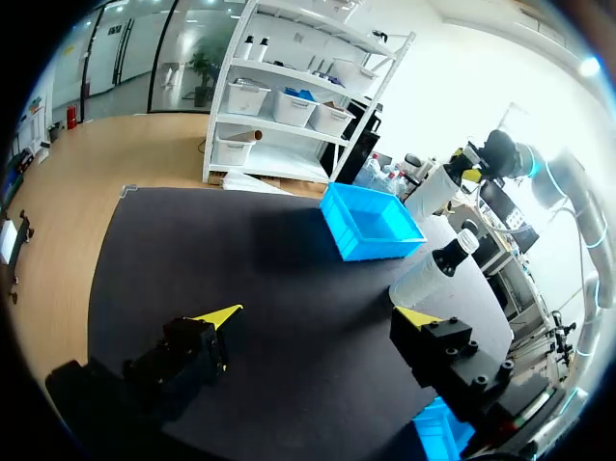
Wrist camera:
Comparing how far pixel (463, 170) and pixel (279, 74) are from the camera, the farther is pixel (279, 74).
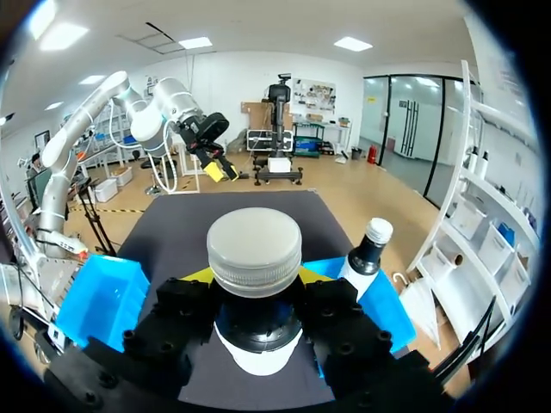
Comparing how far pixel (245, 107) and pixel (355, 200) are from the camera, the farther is pixel (245, 107).
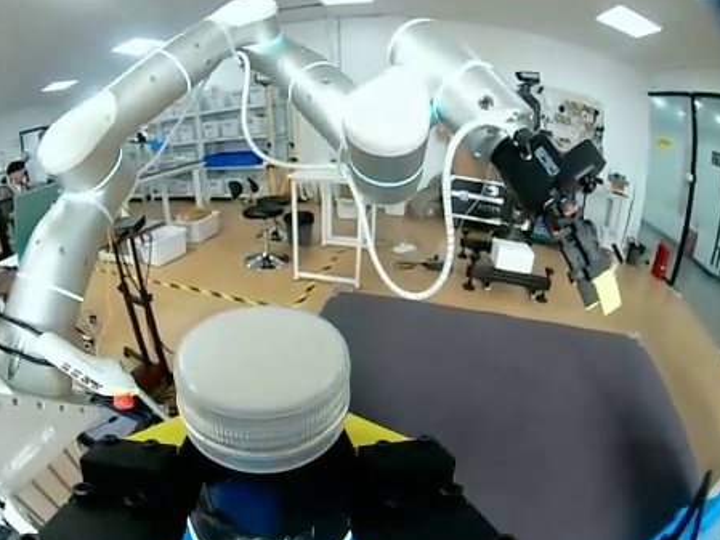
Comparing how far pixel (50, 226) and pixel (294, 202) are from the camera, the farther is pixel (294, 202).
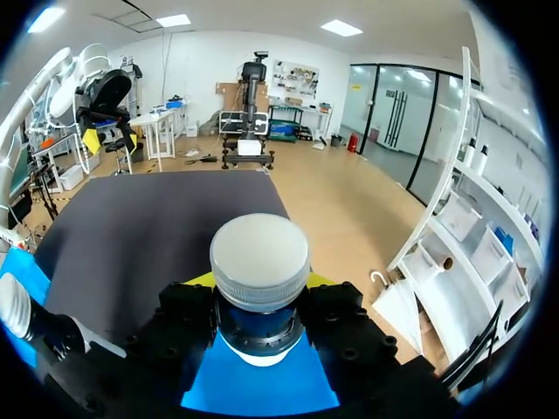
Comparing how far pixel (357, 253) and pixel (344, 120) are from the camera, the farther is pixel (344, 120).
